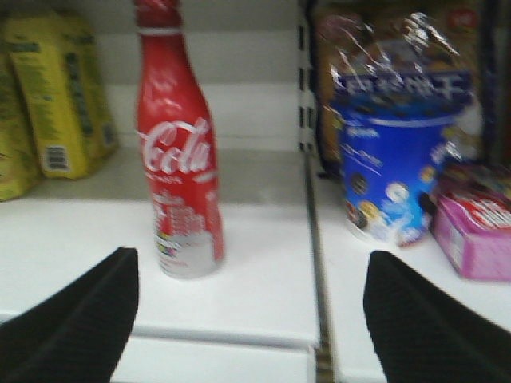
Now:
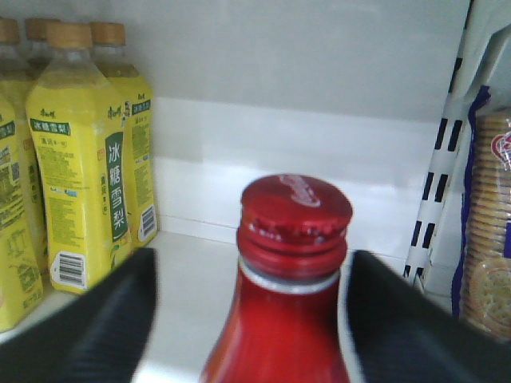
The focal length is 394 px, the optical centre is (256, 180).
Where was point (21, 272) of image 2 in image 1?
[22, 156]
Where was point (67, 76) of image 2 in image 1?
[32, 14]
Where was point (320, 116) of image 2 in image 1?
[220, 34]
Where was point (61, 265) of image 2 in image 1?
[49, 156]
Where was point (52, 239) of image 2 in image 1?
[39, 137]
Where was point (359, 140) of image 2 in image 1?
[250, 48]
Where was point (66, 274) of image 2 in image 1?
[54, 163]
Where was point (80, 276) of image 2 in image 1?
[64, 162]
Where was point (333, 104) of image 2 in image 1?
[227, 24]
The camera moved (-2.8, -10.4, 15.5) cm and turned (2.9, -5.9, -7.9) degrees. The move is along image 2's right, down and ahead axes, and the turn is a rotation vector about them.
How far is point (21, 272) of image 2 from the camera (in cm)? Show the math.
Match in image 1: (22, 156)
Lens distortion: small
Without the rotation = (22, 156) rotated by (-2.9, 5.9, 7.9) degrees = (78, 149)
Parallax in y = 149 - 272 = -123 px
Pixels from centre = 149 - 180 = -31 px
Depth = (focal length * move down - pixels from centre * move ahead) / parallax = (394 * (-10.4) - (-31) * 15.5) / (-123) = (-4097.6 - (-480.5)) / (-123) = -3617.1 / (-123) = 29.4 cm
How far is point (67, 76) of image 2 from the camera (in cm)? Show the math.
Match in image 1: (32, 14)
Lens distortion: small
Without the rotation = (32, 14) rotated by (-2.9, 5.9, 7.9) degrees = (108, 20)
Parallax in y = 20 - 76 = -56 px
Pixels from centre = 20 - 180 = -160 px
Depth = (focal length * move down - pixels from centre * move ahead) / parallax = (394 * (-10.4) - (-160) * 15.5) / (-56) = (-4097.6 - (-2480)) / (-56) = -1617.6 / (-56) = 28.9 cm
